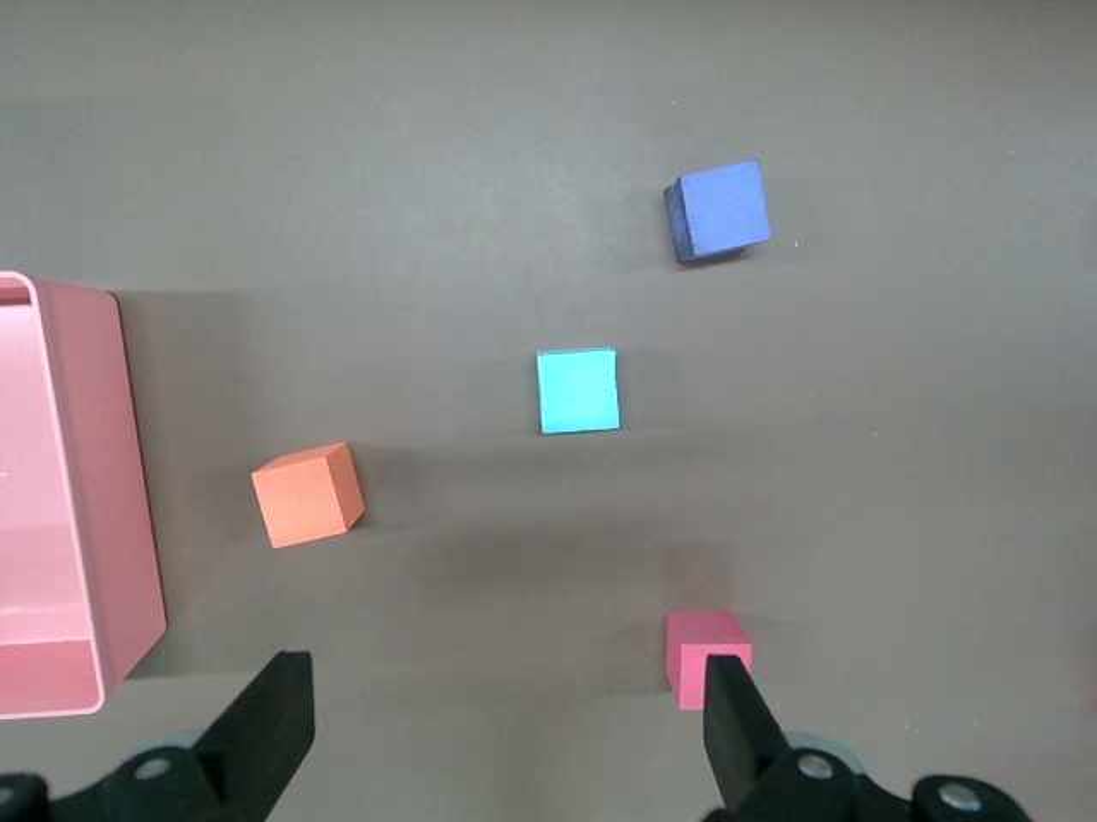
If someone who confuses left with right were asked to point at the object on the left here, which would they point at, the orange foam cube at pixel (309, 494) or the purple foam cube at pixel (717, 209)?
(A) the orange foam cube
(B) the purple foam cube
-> B
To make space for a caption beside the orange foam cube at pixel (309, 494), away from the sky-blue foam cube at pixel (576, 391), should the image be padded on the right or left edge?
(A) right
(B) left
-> B
